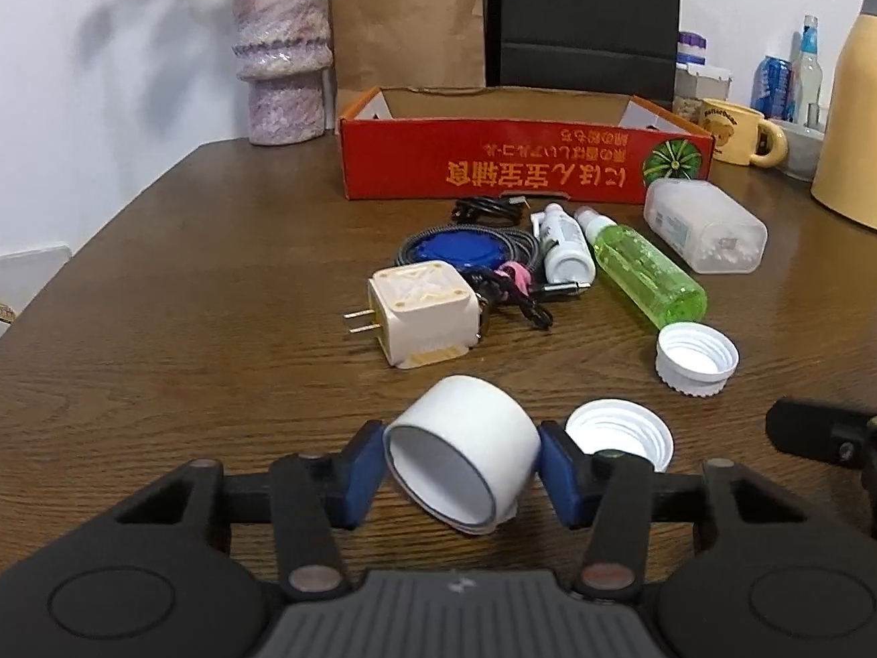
If this image were rotated a full 360 degrees, on which side of the mug would the small white bottle @ (563, 254) be, right or left? left
If the camera were focused on the mug, would switching to the white tape roll mean focusing farther away? no
Pulled directly away from the camera, would the mug lead the way ahead of the white tape roll? yes
After an up-down flip of the picture, where would the green bottle @ (646, 273) sit relative to the cream plug adapter: left or right? right
In a mirrored copy of the camera image, which side of the mug would the white tape roll appear on: right or left? right
From the camera's view, to catch the cream plug adapter before it topples sideways into the green bottle @ (646, 273), put the support on its right or left side? right
